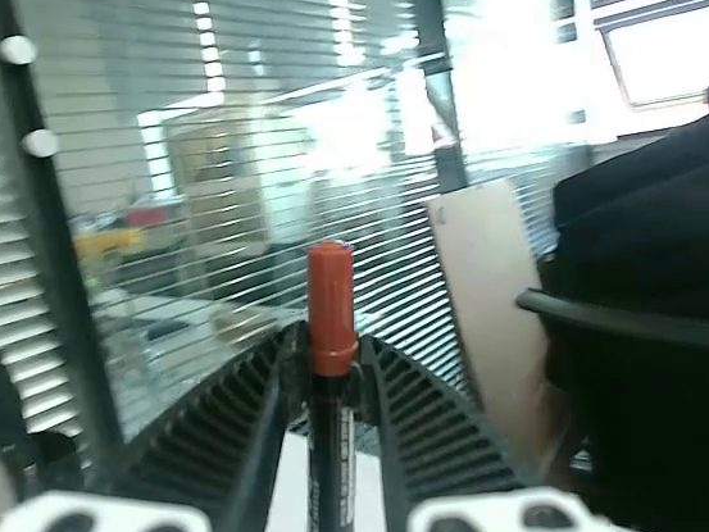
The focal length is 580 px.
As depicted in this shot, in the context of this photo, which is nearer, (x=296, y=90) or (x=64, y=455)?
(x=64, y=455)

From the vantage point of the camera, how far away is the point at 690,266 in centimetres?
52.9

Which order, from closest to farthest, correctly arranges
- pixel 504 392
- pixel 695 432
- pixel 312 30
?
pixel 695 432, pixel 312 30, pixel 504 392

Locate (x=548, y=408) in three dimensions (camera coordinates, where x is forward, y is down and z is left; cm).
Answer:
(163.4, 39.8, -54.2)

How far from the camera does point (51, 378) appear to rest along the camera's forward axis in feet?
2.30

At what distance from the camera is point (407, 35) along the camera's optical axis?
1314mm

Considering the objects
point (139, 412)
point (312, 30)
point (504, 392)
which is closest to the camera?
point (139, 412)

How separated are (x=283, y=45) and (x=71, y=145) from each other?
0.44 m

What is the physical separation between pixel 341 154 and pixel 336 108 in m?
0.09

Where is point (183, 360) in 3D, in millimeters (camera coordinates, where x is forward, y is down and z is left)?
(859, 140, 252)

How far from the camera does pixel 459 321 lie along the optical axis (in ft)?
4.62

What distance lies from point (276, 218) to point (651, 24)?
2.02 meters

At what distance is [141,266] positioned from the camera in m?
0.80

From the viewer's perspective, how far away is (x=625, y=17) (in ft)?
7.53

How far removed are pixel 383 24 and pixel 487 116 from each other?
52.4cm

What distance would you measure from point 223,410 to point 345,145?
3.528ft

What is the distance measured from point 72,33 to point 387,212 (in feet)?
2.33

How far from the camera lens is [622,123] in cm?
240.9

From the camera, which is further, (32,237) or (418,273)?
(418,273)

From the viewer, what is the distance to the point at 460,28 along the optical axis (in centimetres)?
152.9

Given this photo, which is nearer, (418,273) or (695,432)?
(695,432)

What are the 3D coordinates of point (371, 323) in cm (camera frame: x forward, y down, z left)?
(120.6, 12.0, -3.5)

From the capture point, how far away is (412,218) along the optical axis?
4.387 ft
